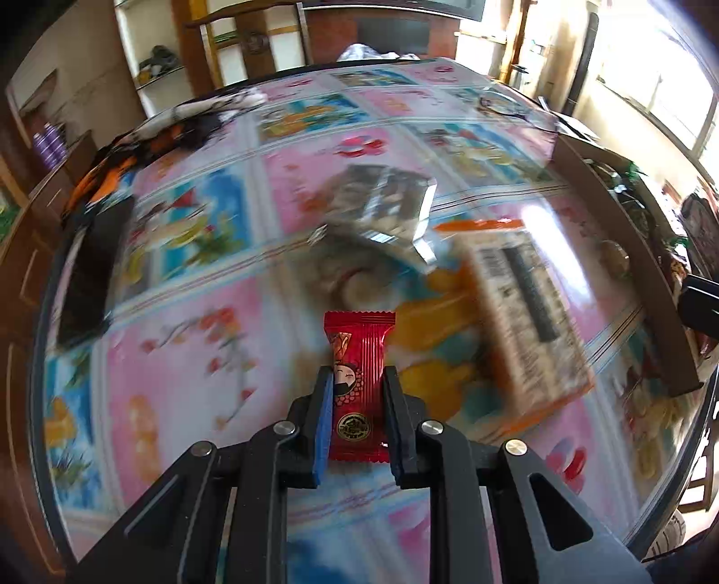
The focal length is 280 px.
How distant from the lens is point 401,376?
0.128 meters

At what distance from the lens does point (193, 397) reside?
0.399 ft

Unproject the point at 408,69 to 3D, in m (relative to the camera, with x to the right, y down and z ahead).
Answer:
(0.101, -0.466, 0.401)

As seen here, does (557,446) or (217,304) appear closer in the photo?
(557,446)

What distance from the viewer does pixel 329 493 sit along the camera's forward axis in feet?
0.331

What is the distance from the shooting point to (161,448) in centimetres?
10.6

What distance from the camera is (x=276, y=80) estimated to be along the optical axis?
382 millimetres

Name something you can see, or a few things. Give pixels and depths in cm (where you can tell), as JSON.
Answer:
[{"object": "silver foil pack", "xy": [382, 207], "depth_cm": 15.1}, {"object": "patterned table", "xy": [202, 360], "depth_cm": 13.2}, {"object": "red snack packet", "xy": [358, 360], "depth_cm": 11.7}, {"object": "orange-edged cracker pack", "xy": [526, 315], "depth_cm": 12.2}, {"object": "cardboard tray", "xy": [647, 270]}]

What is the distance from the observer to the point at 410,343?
0.448 ft

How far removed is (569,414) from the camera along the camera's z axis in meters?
0.113

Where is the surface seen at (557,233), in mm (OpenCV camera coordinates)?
(164, -57, 179)

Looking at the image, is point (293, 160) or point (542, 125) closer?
point (293, 160)

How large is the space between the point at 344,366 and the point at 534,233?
0.173m

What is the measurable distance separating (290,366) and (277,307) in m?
0.035

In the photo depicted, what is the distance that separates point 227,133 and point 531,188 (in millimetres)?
341

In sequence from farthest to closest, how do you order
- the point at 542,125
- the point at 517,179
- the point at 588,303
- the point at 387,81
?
the point at 387,81
the point at 542,125
the point at 517,179
the point at 588,303

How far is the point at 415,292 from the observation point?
151 millimetres

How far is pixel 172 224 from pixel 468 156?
0.896 feet
